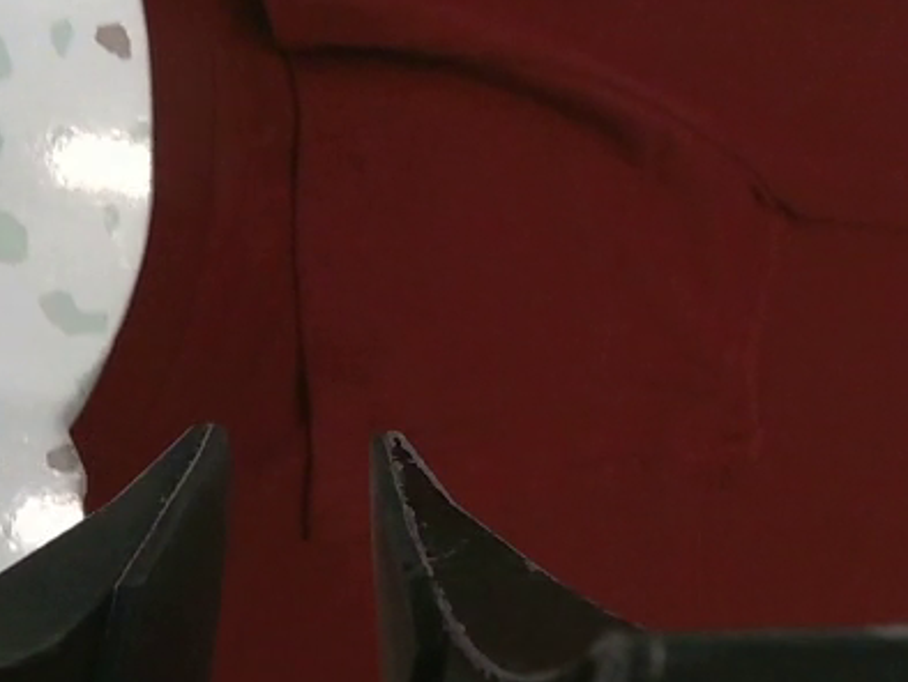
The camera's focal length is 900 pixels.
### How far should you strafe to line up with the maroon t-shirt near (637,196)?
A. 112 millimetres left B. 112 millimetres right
B.

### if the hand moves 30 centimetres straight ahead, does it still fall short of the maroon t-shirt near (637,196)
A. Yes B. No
B.

